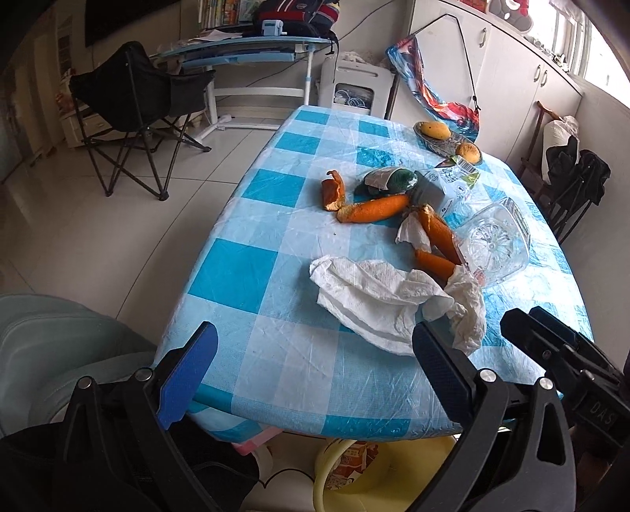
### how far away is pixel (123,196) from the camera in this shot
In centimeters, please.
85.7 centimeters.

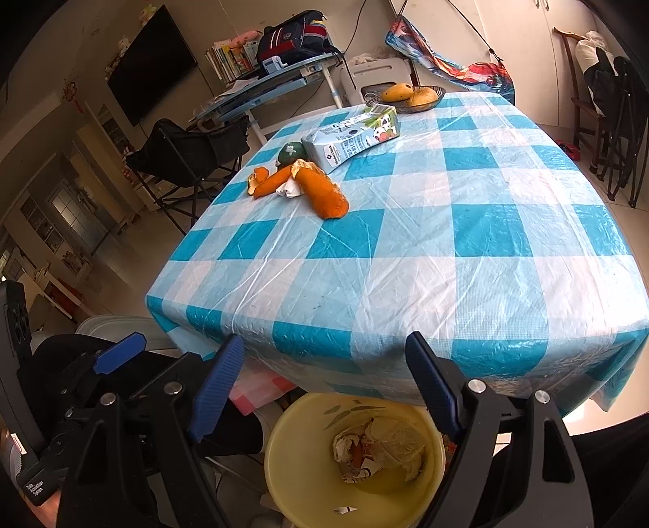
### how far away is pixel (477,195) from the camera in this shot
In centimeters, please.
16.6 centimeters.

